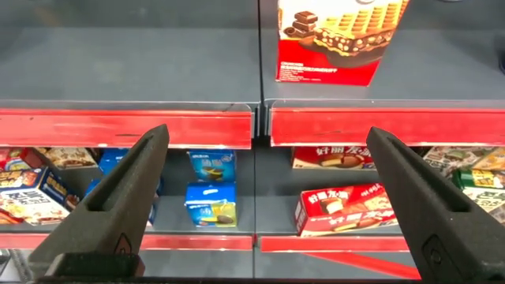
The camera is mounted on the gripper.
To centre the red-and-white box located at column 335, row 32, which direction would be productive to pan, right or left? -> Right.
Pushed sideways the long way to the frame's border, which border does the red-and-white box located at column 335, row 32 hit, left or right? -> Left.
